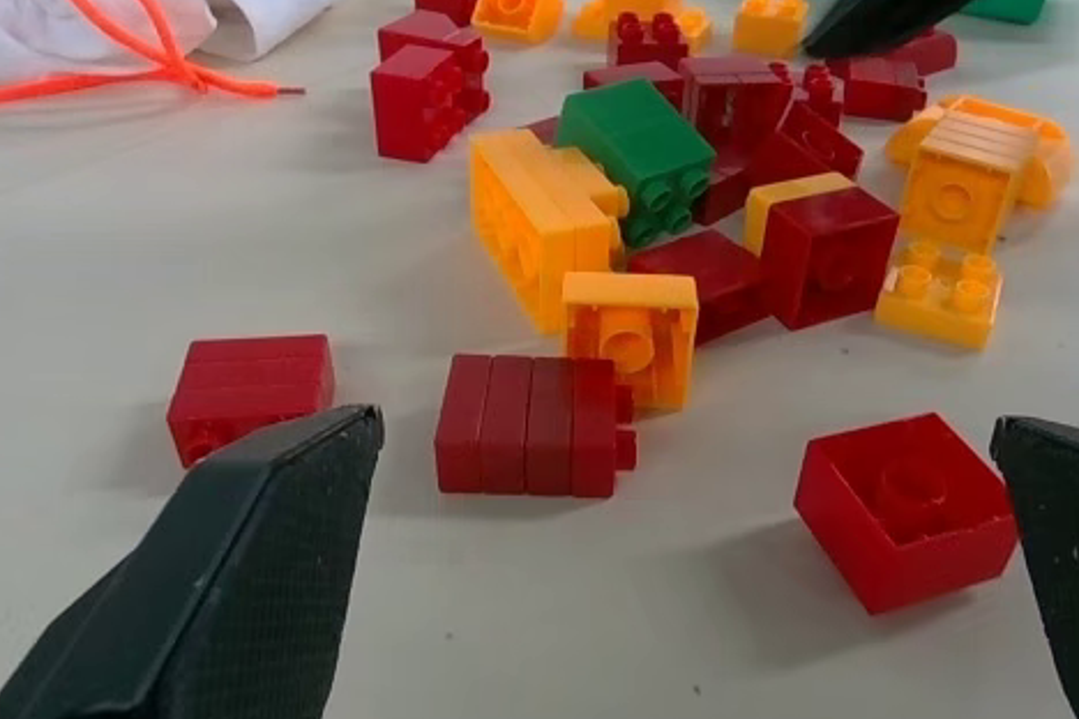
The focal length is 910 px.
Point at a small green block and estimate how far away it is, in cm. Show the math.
Position in the image: (623, 125)
Edges: (593, 90), (686, 219)
Apparent size = √((686 - 593)² + (219 - 90)²) = 159 px
Actual size ≈ 5.0 cm
Distance = focal length · actual size / apparent size = 910 · 5.0 / 159 = 28.6 cm
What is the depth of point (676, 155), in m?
0.268
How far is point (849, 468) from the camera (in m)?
0.187
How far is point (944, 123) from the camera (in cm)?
29.6
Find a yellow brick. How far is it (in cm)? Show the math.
Position in the image: (635, 321)
Edges: (566, 338), (692, 343)
Apparent size = √((692 - 566)² + (343 - 338)²) = 126 px
Actual size ≈ 3.0 cm
Distance = focal length · actual size / apparent size = 910 · 3.0 / 126 = 21.7 cm
